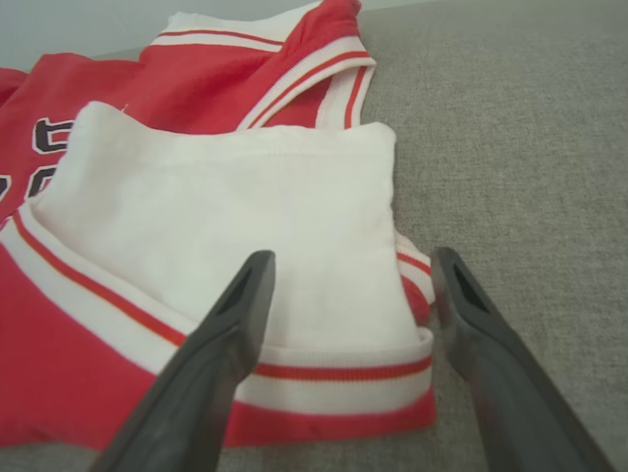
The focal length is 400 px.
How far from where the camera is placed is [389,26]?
0.843 ft

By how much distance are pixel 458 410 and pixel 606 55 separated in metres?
0.184

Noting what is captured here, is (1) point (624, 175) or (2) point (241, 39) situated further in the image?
(2) point (241, 39)

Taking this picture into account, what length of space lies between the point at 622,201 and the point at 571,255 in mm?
29

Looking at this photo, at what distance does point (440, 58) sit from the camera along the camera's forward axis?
0.205m

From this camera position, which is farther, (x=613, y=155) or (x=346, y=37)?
(x=346, y=37)

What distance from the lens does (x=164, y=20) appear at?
529 millimetres

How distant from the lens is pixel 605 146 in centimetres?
13.3

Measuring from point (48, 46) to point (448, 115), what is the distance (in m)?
0.636

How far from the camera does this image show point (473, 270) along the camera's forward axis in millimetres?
116

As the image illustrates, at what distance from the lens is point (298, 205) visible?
0.149 meters

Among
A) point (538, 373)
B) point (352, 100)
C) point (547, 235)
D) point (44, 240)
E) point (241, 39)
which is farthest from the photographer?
point (241, 39)

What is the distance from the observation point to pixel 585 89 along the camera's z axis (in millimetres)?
158

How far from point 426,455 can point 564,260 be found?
0.069 meters

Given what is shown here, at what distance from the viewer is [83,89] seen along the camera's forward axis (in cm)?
24.4

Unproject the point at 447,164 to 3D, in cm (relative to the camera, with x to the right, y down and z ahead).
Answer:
(5.1, -2.7, 14.7)

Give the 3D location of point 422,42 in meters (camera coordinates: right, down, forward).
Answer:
(0.063, -0.111, 0.225)

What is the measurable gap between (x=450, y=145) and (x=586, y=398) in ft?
0.336

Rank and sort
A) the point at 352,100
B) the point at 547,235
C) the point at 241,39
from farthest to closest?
the point at 241,39
the point at 352,100
the point at 547,235

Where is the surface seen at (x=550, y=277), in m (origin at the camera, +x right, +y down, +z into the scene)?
(0.069, 0.012, 0.107)

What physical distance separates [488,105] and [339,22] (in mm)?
84

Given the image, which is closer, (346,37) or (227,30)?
(346,37)

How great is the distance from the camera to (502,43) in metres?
0.203
